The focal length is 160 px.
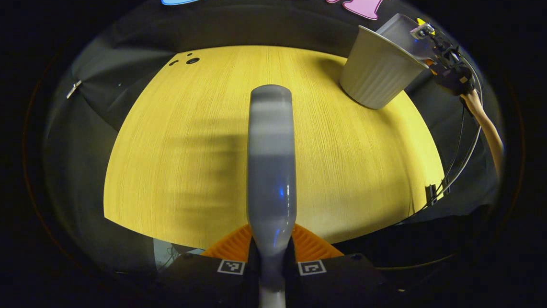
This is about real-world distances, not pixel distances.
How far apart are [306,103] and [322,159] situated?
16.1 centimetres

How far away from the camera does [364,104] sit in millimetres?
367

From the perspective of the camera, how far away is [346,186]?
27.5 cm

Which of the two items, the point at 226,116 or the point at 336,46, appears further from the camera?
the point at 336,46

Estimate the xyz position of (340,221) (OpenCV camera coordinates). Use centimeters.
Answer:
(12.7, 14.5, 24.6)

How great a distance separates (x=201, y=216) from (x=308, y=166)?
0.223m

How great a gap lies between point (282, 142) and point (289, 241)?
3.43 inches

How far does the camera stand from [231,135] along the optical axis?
29.6 cm

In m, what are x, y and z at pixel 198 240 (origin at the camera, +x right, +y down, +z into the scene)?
(-0.133, 0.175, 0.209)

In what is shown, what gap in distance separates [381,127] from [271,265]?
445 millimetres

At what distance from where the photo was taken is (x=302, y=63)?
0.430 m

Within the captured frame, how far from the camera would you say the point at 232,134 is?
0.297 meters

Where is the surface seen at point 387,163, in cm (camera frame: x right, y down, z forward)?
(28.4, 2.7, 30.6)

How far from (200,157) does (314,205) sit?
237 mm

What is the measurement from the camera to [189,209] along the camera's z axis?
23.1cm

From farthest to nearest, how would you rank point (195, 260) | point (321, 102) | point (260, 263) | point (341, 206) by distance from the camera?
point (321, 102) → point (341, 206) → point (260, 263) → point (195, 260)

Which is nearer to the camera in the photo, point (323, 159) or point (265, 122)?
point (265, 122)

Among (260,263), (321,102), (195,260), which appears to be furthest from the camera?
(321,102)

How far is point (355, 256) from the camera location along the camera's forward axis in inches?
2.51

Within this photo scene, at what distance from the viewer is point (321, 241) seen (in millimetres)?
97

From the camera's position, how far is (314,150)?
0.300 m

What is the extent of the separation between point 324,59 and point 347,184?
0.520 m

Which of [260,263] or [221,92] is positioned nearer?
[260,263]
